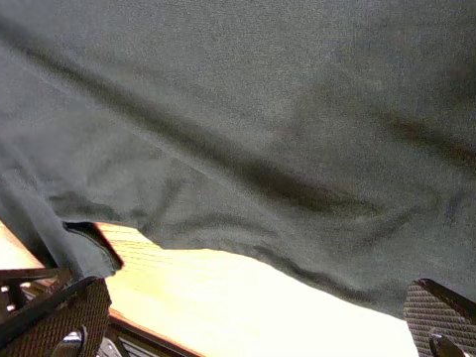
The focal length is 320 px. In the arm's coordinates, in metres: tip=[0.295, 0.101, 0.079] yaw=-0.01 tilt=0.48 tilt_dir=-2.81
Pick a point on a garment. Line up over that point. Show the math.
Garment: pixel (331, 138)
Where the gripper would land: (336, 159)
Error right in the picture ≈ -0.004 m
Error up in the picture ≈ 0.011 m
Picture right, in the arm's axes = (cos(yaw), sin(yaw)) = (cos(-0.01), sin(-0.01)) = (1.000, -0.010)
Picture up, in the arm's axes = (-sin(yaw), cos(yaw)) = (0.010, 1.000)
Move = error right · picture right + error up · picture up = -0.004 · (1.000, -0.010) + 0.011 · (0.010, 1.000) = (-0.004, 0.011) m
Target = tip + move = (0.295, 0.101) + (-0.004, 0.011) = (0.291, 0.112) m
Length of the move = √((-0.004)² + 0.011²) = 0.012 m
Lined up already (within 0.02 m)? 0.012 < 0.02, so yes
